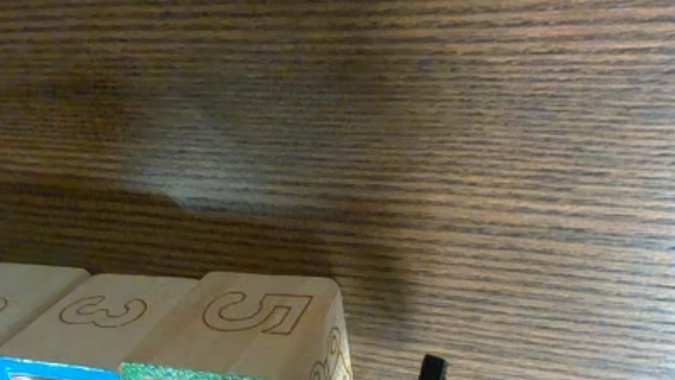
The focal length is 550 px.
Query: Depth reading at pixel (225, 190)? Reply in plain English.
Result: Roughly 10.9 cm from the viewpoint.
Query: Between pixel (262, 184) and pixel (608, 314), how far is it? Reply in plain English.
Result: My estimate is 6.8 cm.
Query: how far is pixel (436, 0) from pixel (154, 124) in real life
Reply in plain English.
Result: About 5.8 cm apart.
